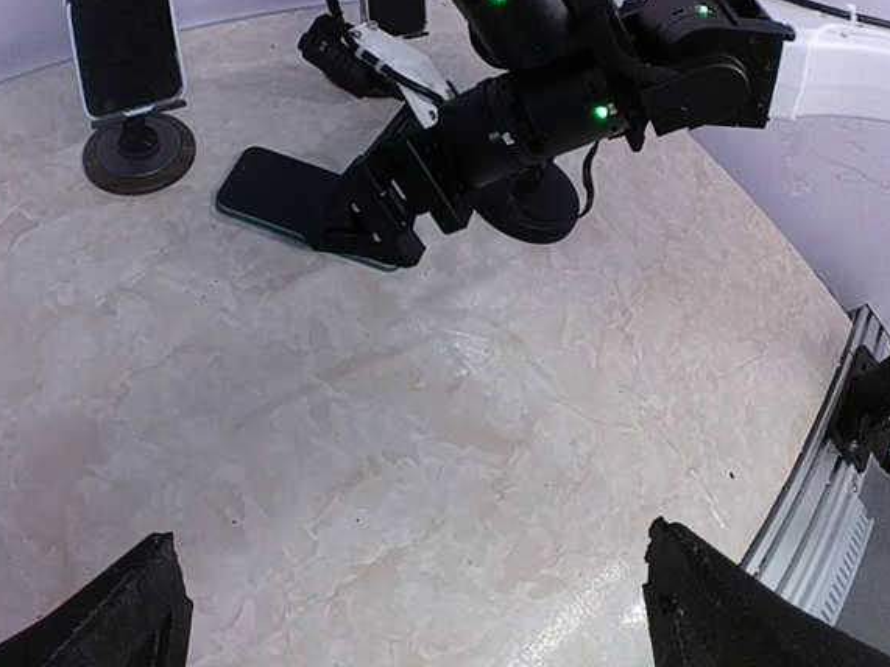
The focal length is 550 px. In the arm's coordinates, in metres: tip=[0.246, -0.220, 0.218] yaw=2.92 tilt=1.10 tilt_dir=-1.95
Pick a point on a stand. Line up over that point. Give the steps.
Stand: pixel (137, 156)
Going straight down, the gripper lands at: (304, 610)
Error right in the picture ≈ -0.159 m
Error up in the picture ≈ 0.297 m
Picture right, in the arm's axes = (cos(yaw), sin(yaw)) = (cos(2.92), sin(2.92)) = (-0.976, 0.220)
Picture up, in the arm's axes = (-sin(yaw), cos(yaw)) = (-0.220, -0.976)
Move = error right × picture right + error up × picture up = -0.159 × (-0.976, 0.220) + 0.297 × (-0.220, -0.976) = (0.090, -0.325) m
New position = tip + move = (0.246, -0.220) + (0.090, -0.325) = (0.336, -0.545) m
Distance to move = √(0.090² + (-0.325)²) = 0.337 m
Lined up before the move (within 0.02 m)? 0.337 ≥ 0.02, so no
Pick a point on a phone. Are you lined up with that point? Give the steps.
Phone: pixel (120, 13)
Going straight down, the gripper lands at: (304, 610)
Error right in the picture ≈ -0.176 m
Error up in the picture ≈ 0.321 m
Picture right, in the arm's axes = (cos(yaw), sin(yaw)) = (cos(2.92), sin(2.92)) = (-0.976, 0.220)
Picture up, in the arm's axes = (-sin(yaw), cos(yaw)) = (-0.220, -0.976)
Move = error right × picture right + error up × picture up = -0.176 × (-0.976, 0.220) + 0.321 × (-0.220, -0.976) = (0.101, -0.352) m
New position = tip + move = (0.246, -0.220) + (0.101, -0.352) = (0.347, -0.572) m
Distance to move = √(0.101² + (-0.352)²) = 0.366 m
Lined up (within 0.02 m)? 0.366 ≥ 0.02, so no
